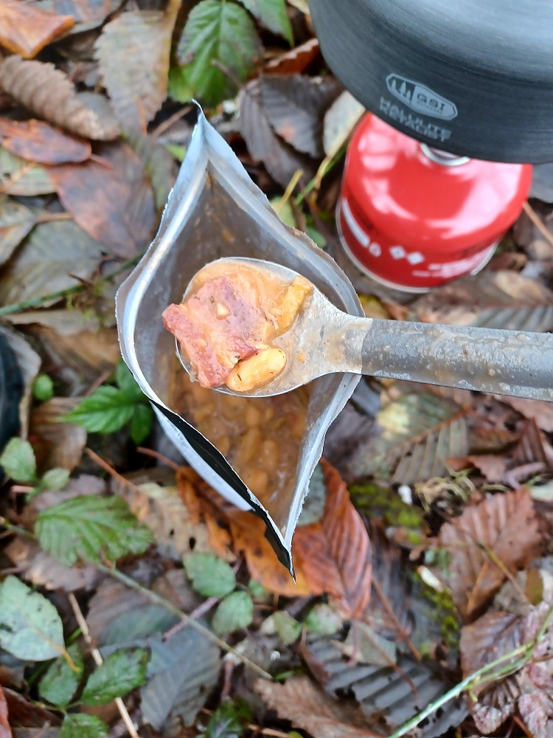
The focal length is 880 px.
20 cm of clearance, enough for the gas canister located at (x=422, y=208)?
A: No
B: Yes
B: Yes
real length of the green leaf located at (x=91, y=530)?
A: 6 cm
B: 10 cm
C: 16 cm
A: 6 cm
